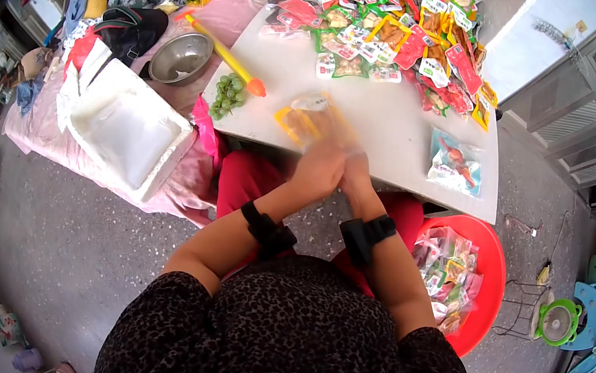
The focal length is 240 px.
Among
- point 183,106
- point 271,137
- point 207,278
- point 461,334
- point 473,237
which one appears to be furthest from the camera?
point 473,237

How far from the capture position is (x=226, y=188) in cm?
49.6

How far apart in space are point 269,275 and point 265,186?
0.314 m

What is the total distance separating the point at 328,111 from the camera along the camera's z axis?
0.457m

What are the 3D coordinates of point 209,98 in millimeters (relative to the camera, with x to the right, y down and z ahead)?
(-204, -205, 495)

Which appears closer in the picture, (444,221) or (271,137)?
(271,137)

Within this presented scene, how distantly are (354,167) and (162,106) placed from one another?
43.9 centimetres

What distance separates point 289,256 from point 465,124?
0.561 meters

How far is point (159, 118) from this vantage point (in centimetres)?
45.7

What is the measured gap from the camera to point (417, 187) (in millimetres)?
469

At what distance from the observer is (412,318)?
0.858 feet

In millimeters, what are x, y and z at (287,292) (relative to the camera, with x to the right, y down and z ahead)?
(-12, 115, 241)

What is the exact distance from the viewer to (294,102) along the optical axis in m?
0.475

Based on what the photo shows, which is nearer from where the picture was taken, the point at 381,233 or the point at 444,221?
the point at 381,233

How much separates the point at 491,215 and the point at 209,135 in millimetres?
720

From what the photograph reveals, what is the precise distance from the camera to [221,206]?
496mm

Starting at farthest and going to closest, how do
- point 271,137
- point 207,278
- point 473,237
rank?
point 473,237
point 271,137
point 207,278

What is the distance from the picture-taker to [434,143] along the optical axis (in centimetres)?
47.4

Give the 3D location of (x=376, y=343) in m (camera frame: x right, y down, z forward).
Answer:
(0.079, 0.156, 0.191)

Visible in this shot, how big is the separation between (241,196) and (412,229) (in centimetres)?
39.0

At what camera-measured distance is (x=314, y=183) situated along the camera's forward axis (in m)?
0.361

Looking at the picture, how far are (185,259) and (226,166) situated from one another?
0.853 feet

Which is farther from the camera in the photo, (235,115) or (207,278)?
(235,115)
